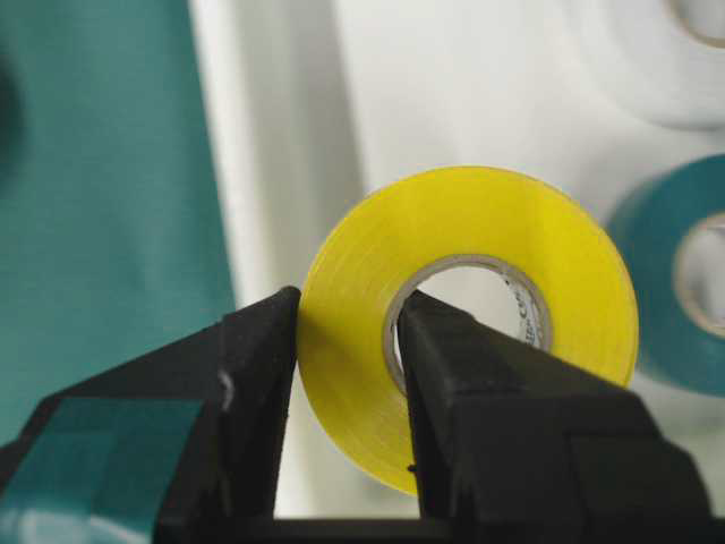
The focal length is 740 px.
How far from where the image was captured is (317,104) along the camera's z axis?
22.6 cm

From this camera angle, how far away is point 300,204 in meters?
0.217

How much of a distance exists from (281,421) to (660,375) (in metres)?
0.130

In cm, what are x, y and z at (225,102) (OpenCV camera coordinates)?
(-3.2, -4.4, 18.1)

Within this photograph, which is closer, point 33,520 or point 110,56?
point 33,520

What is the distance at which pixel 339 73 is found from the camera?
22.7cm

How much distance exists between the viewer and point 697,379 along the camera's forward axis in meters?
0.212

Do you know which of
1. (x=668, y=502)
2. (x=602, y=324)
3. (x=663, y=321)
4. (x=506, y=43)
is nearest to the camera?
(x=668, y=502)

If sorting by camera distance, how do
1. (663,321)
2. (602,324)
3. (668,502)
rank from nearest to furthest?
(668,502), (602,324), (663,321)

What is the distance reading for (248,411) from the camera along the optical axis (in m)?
0.107

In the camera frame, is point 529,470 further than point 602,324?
No

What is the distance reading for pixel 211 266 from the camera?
221 mm

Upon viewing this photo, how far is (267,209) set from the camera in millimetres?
181

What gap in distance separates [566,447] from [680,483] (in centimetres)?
1.2

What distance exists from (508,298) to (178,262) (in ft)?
0.330

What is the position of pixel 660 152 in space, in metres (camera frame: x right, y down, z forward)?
(0.097, -0.042, 0.235)

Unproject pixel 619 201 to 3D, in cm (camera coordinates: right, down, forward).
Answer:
(8.2, -2.6, 23.3)

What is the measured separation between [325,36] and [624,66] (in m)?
0.096

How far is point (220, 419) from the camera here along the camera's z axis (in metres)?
0.088

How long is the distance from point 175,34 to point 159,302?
0.082 meters

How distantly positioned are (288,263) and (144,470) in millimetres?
117

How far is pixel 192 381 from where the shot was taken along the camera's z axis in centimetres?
9.6

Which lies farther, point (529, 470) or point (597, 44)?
point (597, 44)
